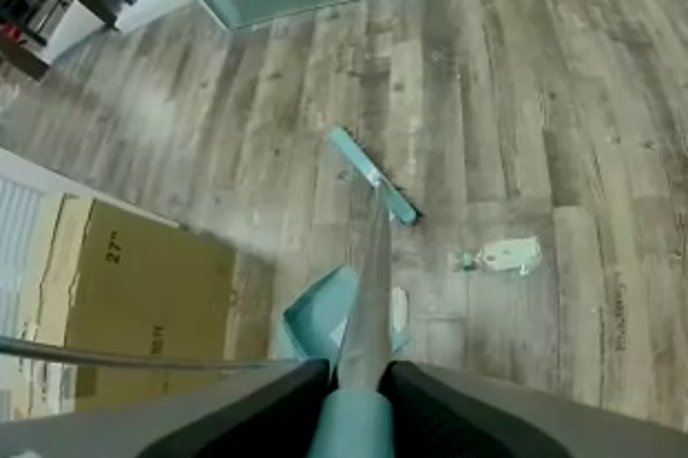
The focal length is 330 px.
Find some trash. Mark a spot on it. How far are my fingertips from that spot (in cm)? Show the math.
Where the fingertips would meet: at (343, 356), depth ≈ 10.7 cm
Trash: at (520, 257), depth ≈ 65.8 cm
Ahead = object depth − fingertip depth = 65.8 − 10.7 = 55.1 cm
Right of the fingertips ≈ 33.8 cm
Down from the fingertips ≈ 6.9 cm
Distance = √(ahead² + right² + down²) = √(55.1² + 33.8² + 6.9²) = 65.0 cm
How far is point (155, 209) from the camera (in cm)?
109.4
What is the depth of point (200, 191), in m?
1.047
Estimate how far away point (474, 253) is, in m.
0.723
